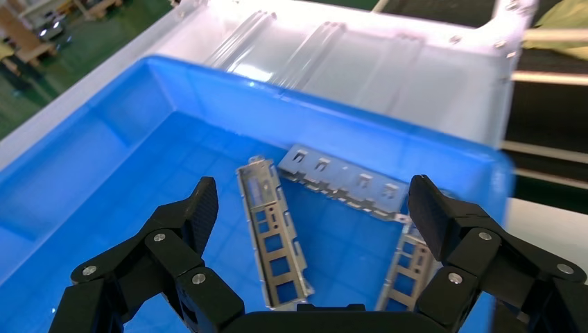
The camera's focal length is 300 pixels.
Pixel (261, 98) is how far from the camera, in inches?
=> around 11 in
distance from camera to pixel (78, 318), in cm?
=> around 7 cm
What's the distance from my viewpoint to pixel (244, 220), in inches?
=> around 11 in
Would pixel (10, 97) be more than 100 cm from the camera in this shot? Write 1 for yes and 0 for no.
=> 1
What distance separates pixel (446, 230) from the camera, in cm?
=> around 12 cm
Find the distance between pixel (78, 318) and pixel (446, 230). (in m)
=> around 0.12 m
